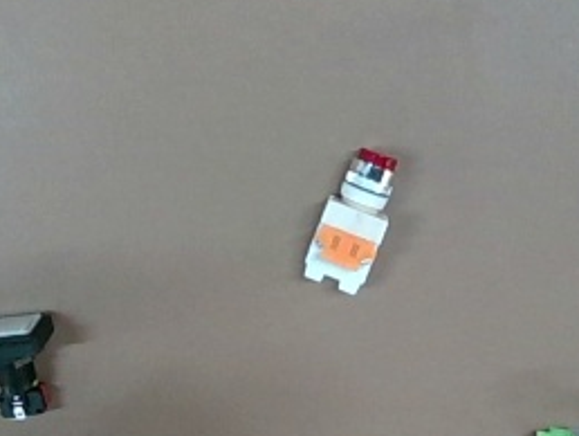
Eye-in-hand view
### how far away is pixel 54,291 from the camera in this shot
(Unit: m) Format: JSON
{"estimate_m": 0.543}

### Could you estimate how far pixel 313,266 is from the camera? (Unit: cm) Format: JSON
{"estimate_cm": 50.7}

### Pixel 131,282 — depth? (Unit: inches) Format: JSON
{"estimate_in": 21.2}

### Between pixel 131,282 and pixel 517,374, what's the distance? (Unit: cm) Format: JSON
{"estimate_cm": 24.3}

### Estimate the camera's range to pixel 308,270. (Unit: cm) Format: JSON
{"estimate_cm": 50.9}

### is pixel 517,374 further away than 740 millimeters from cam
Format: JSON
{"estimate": false}

